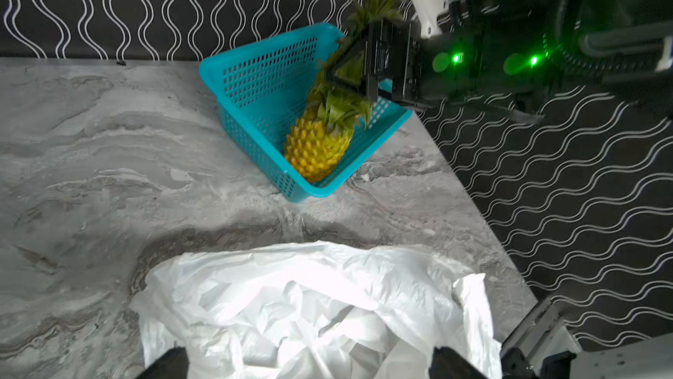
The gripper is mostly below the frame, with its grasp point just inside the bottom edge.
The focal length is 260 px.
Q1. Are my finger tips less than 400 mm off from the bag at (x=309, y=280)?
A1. Yes

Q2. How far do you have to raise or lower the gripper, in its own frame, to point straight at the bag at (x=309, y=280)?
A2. Down: 124 mm

